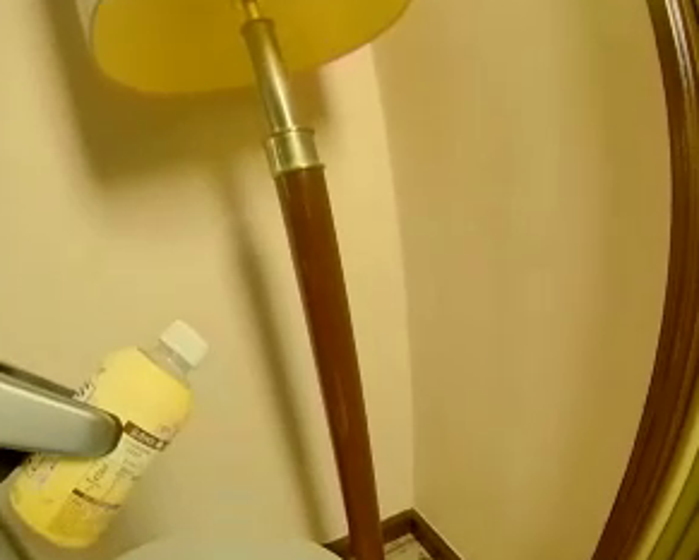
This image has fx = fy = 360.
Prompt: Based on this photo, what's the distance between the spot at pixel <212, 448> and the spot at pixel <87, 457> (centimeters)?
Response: around 66.1 cm

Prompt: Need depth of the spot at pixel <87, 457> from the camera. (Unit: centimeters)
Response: around 13.6 cm

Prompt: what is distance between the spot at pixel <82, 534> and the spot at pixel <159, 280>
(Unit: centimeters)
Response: around 57.9 cm

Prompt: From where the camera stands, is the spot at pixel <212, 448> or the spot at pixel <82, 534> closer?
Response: the spot at pixel <82, 534>

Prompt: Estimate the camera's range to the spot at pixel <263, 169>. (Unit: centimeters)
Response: around 72.7 cm

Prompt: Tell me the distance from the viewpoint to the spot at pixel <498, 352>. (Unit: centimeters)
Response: around 65.4 cm

